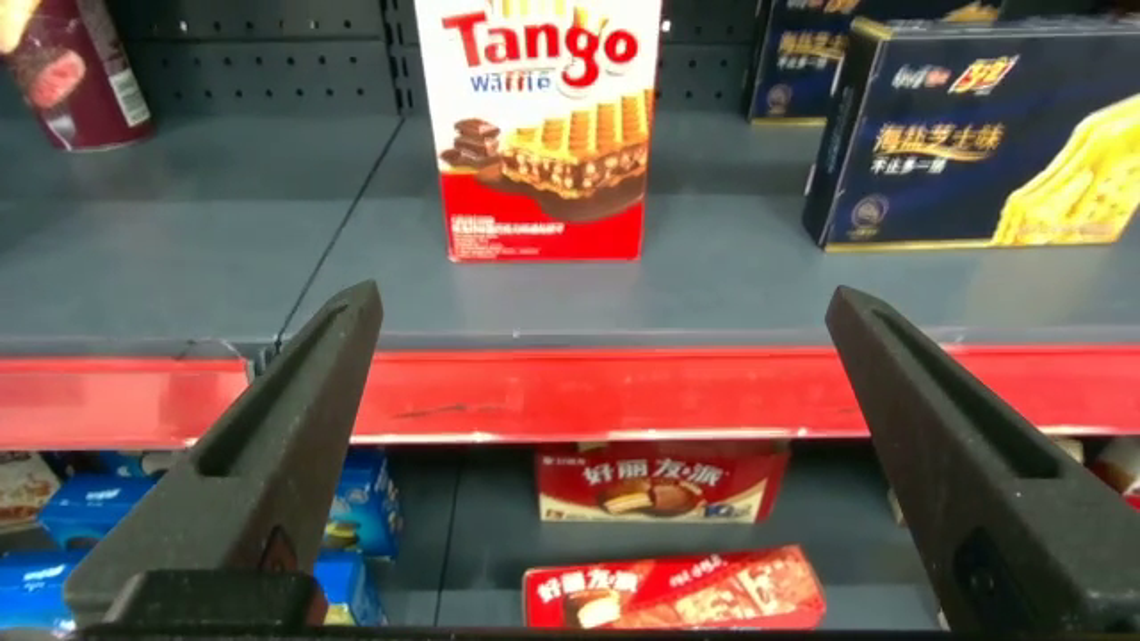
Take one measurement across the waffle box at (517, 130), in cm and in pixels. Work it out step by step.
Physical size ≈ 9.4 cm
Opposite edges: (433, 130), (649, 130)
Size in the image = 649 - 433 = 216 px
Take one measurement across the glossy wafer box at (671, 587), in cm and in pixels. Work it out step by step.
Physical size ≈ 23.5 cm
Opposite edges: (524, 587), (820, 587)
Size in the image = 820 - 524 = 296 px
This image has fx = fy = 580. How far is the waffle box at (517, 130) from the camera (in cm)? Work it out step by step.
Depth = focal length × physical size / size in the image = 580 × 9.4 / 216 = 25.2 cm
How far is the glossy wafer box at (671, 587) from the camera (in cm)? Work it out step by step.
Depth = focal length × physical size / size in the image = 580 × 23.5 / 296 = 46.0 cm
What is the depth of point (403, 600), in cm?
55.8
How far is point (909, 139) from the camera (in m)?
0.266
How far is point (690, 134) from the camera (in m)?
0.436
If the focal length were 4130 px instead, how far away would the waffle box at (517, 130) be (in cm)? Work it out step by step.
Depth = focal length × physical size / size in the image = 4130 × 9.4 / 216 = 179.7 cm
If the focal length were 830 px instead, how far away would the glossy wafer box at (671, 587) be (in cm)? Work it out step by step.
Depth = focal length × physical size / size in the image = 830 × 23.5 / 296 = 65.9 cm
